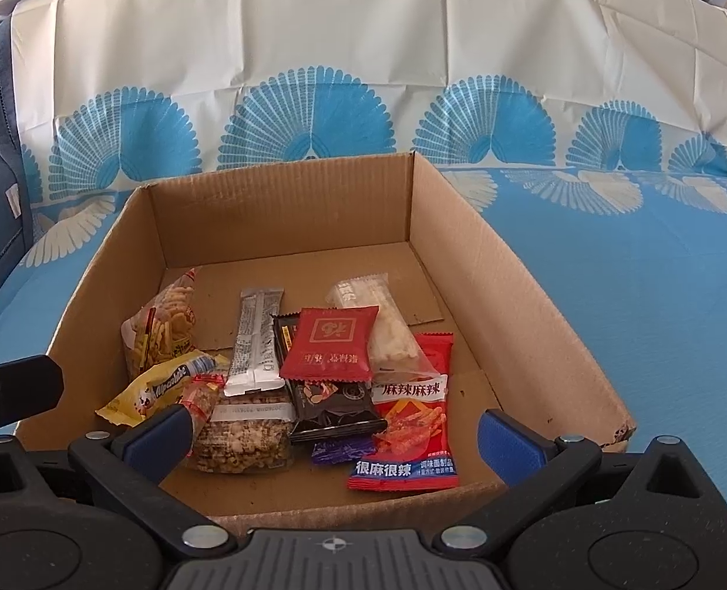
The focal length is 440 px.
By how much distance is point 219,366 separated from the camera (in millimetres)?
321

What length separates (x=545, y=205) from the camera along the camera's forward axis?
2.002 feet

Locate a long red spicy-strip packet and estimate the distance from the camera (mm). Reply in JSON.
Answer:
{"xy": [414, 419], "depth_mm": 270}

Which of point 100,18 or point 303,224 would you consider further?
point 100,18

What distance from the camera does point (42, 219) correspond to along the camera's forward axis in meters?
0.586

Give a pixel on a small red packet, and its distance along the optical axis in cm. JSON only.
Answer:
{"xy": [332, 345], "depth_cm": 27.7}

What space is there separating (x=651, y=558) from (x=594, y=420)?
6.22 inches

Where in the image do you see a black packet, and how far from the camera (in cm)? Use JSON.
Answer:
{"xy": [335, 407], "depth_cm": 25.5}

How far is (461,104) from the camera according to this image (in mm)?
660

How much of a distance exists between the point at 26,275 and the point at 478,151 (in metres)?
0.732

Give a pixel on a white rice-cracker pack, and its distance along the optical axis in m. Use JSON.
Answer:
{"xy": [381, 325], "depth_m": 0.314}

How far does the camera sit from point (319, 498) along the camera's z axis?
247mm

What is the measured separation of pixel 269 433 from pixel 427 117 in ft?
1.887

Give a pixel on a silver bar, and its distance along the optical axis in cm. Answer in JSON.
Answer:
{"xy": [255, 348], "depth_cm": 30.5}

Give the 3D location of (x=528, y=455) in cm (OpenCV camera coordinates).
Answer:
(4.2, 4.0, 10.0)

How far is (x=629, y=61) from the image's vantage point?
65.2 centimetres

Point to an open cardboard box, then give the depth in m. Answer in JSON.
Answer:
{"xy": [528, 295], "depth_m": 0.247}

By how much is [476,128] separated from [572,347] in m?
0.571

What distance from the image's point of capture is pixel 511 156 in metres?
0.710

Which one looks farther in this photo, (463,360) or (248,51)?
(248,51)

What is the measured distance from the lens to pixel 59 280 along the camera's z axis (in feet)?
1.557

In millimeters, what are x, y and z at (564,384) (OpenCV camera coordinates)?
(107, 47, 213)
